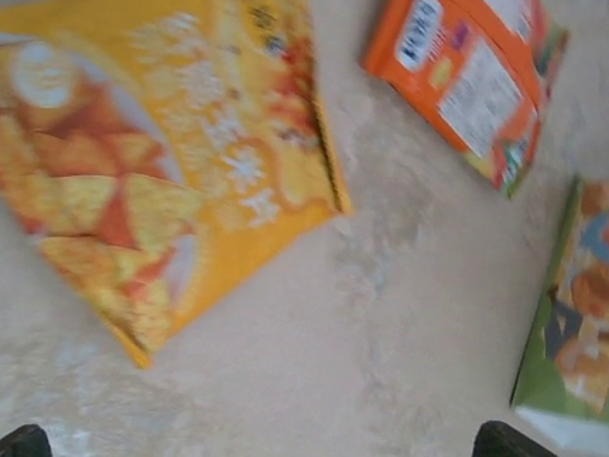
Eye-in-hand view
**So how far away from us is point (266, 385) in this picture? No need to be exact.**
26 cm

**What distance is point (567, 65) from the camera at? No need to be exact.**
47 cm

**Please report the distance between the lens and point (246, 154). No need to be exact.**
23 cm

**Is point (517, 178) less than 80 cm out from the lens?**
yes

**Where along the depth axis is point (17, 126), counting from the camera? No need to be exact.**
17 cm

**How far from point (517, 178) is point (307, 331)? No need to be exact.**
20 cm

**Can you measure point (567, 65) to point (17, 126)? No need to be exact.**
44 cm

